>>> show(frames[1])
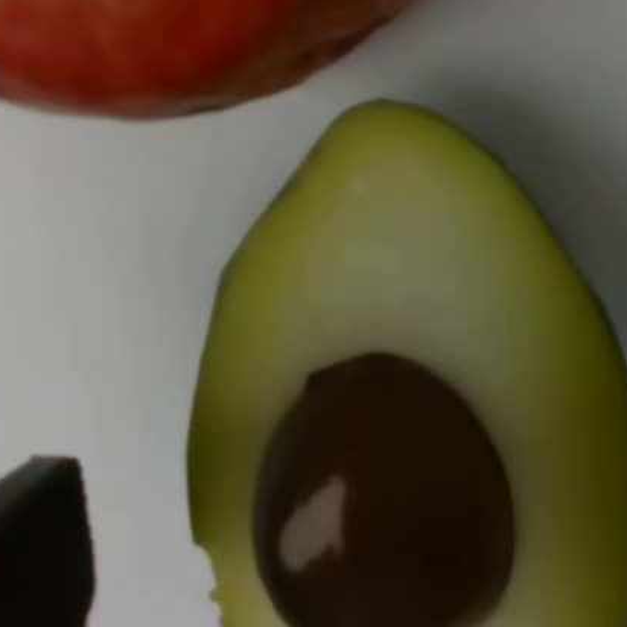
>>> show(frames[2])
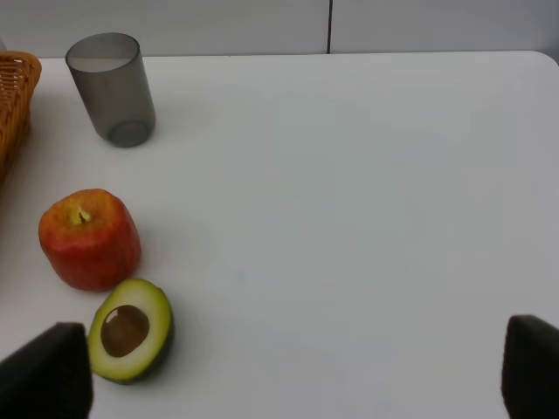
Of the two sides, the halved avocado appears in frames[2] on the left.
